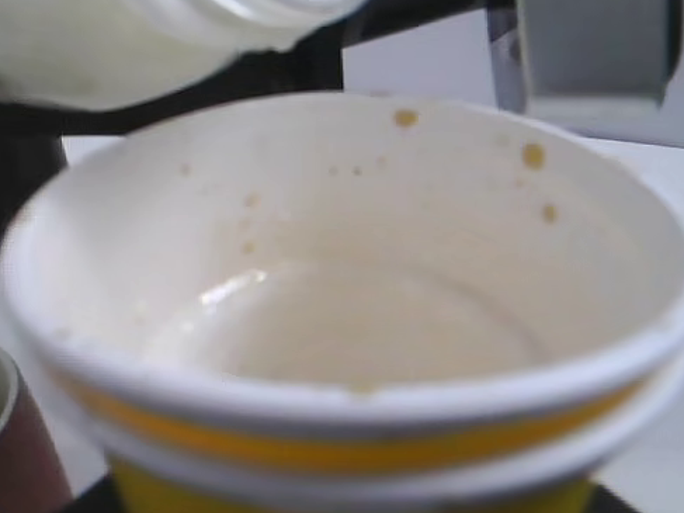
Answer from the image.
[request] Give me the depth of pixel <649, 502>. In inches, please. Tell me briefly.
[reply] Pixel <649, 502> lies at roughly 10.8 inches from the camera.
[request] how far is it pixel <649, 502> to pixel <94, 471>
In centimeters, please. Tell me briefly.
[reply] The straight-line distance between pixel <649, 502> and pixel <94, 471> is 21.7 centimeters.
